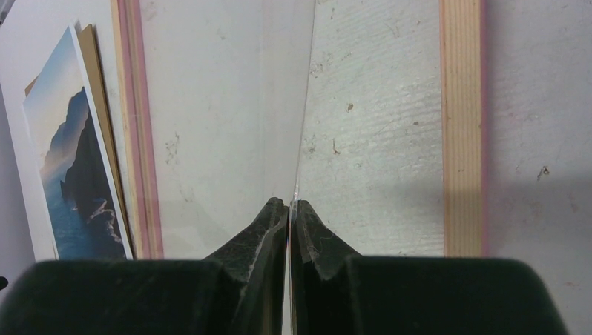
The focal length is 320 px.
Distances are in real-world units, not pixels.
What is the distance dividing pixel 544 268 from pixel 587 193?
0.132 feet

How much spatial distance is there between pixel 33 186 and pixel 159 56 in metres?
0.501

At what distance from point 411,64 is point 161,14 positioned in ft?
0.840

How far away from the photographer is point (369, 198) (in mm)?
203

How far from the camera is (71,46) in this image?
1.423ft

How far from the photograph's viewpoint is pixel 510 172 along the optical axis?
0.514ft

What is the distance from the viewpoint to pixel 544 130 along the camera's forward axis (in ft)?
0.483

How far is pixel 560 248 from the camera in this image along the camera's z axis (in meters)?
0.148

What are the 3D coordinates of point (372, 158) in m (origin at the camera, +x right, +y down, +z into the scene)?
(0.047, -0.006, 0.199)

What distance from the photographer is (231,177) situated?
0.278 meters

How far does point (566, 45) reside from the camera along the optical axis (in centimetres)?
13.9

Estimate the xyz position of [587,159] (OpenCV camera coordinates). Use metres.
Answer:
(0.127, -0.003, 0.139)

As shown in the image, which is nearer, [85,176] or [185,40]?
[185,40]

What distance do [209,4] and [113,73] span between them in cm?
18.8

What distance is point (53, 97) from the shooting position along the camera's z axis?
0.497 metres

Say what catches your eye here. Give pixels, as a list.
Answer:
- thin clear pane (226, 100)

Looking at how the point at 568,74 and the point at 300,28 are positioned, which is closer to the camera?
the point at 568,74

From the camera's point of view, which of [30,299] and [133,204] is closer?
[30,299]
